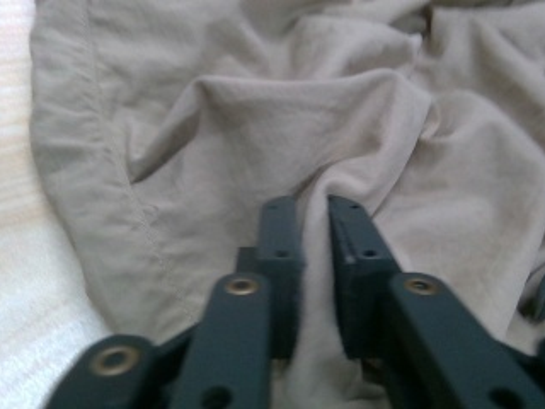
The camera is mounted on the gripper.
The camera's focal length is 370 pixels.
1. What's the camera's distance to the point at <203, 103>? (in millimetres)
130 mm
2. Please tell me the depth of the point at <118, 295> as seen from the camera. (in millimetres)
94 mm
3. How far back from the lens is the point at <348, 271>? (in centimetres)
7.5 cm
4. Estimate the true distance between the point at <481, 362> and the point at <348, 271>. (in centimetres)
3.0 cm
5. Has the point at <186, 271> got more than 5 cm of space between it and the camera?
yes
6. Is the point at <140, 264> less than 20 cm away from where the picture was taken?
yes
